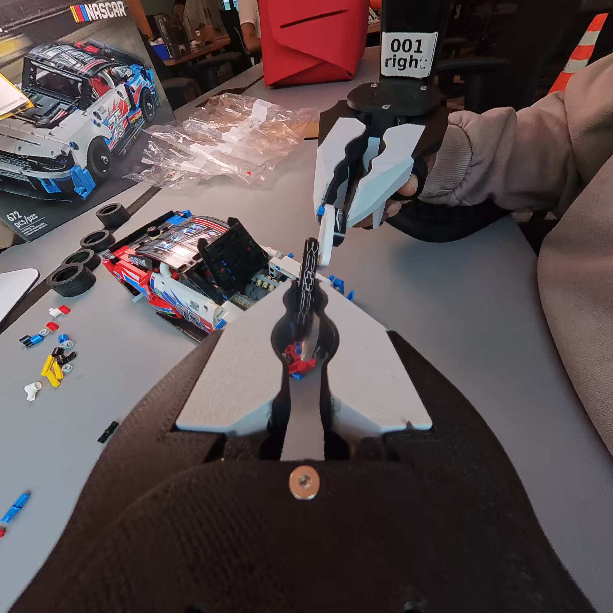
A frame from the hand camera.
Do you think the spot at pixel (397,153) or the spot at pixel (182,146) is closer to the camera?
Answer: spot at pixel (397,153)
distance camera the spot at pixel (216,228)
Give it in m.
Answer: 0.254
What's the range from the camera to the spot at pixel (343,355) (m)?
Answer: 0.085
Along the viewing direction, how far away is the spot at pixel (555,120) (m)?
Answer: 0.253
Distance between the spot at pixel (283,513) and the spot at pixel (361,411) please
Give it in m.
Answer: 0.030
Could you estimate how far the spot at pixel (361,411) is from the camera (m)?
Answer: 0.068
